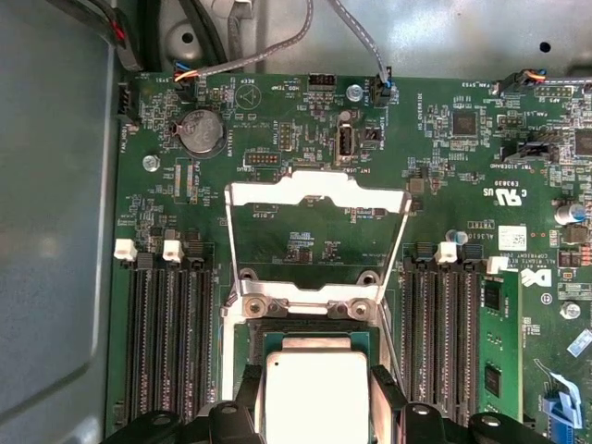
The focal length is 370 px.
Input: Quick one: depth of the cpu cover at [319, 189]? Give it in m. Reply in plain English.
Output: The cpu cover at [319, 189] has a depth from the camera of 0.119 m.
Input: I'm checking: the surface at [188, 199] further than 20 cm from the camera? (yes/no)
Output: No.
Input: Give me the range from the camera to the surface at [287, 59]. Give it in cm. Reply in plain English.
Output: The surface at [287, 59] sits 18.7 cm from the camera.
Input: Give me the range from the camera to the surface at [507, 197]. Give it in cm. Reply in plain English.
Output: The surface at [507, 197] sits 17.0 cm from the camera.
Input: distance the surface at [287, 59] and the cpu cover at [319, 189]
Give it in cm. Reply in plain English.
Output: A straight line from the surface at [287, 59] to the cpu cover at [319, 189] would be 10.1 cm long.
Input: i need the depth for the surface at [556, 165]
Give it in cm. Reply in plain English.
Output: The depth of the surface at [556, 165] is 17.0 cm.
